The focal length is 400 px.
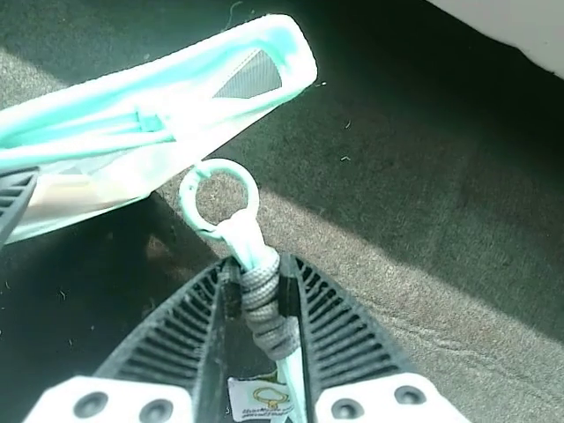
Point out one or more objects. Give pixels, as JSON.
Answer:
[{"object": "grey cord", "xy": [263, 299]}]

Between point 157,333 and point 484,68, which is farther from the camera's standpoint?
point 484,68

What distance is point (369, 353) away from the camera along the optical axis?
90mm

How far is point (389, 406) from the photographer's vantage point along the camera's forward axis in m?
0.075

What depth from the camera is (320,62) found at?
332 mm

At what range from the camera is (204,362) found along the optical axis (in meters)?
0.092

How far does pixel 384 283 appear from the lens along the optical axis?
30.8cm

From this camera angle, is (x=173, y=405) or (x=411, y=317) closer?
(x=173, y=405)

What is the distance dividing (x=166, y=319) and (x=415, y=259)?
0.817 ft

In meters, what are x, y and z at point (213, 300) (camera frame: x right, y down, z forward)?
(-0.023, 0.026, 0.115)

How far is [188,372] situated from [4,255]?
0.814 ft

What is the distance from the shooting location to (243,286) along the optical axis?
0.134 meters

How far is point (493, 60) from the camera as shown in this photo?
35.7cm

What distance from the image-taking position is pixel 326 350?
9.2 centimetres

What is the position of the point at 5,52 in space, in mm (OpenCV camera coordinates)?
(-218, -121, 299)

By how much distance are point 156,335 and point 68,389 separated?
23 millimetres

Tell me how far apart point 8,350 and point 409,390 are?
0.942 ft

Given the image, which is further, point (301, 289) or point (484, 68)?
point (484, 68)
